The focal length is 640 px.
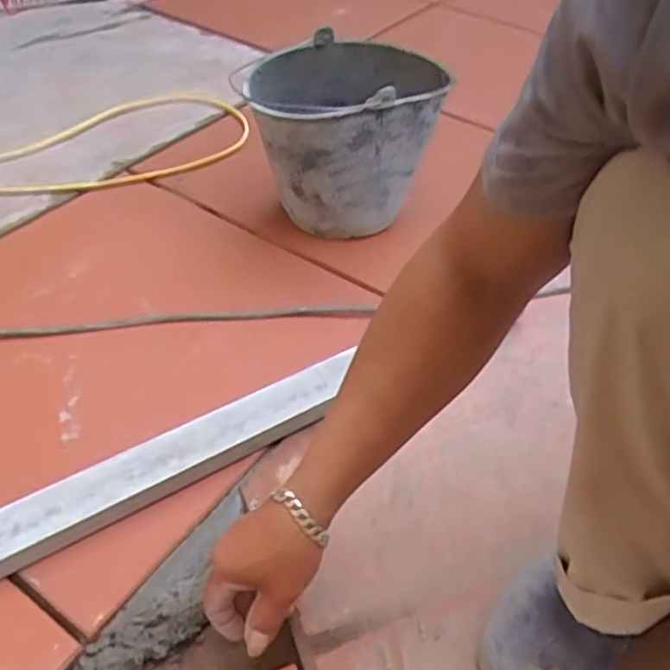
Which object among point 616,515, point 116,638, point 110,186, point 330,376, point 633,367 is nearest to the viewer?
point 633,367

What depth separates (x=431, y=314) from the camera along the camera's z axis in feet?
1.396

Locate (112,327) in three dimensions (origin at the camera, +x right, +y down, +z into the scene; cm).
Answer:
(-26.4, -0.9, 76.4)

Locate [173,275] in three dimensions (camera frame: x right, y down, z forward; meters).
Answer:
(-0.235, -0.086, 0.934)

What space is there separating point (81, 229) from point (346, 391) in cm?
65.2

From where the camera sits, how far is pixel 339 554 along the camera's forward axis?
1.957ft

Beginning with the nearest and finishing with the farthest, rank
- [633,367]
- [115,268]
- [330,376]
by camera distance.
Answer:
[633,367]
[330,376]
[115,268]

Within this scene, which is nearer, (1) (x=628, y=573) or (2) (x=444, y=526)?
(1) (x=628, y=573)

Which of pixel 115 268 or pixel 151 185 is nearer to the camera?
pixel 115 268

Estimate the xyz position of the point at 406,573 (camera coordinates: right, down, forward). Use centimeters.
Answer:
(6.5, 21.7, 58.2)

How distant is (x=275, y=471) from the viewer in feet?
2.103

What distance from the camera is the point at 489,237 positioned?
40.5 centimetres

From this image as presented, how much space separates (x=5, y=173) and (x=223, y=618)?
848 millimetres

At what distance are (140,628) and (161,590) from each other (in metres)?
0.034

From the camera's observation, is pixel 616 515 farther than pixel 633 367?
Yes

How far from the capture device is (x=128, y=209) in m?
0.974

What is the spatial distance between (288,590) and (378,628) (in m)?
0.113

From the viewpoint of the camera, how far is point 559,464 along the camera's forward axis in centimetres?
68.2

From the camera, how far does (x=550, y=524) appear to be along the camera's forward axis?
622 millimetres

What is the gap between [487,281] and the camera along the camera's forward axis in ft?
1.374

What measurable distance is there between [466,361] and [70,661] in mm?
392

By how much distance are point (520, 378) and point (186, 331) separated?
1.318ft

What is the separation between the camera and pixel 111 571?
1.967 feet
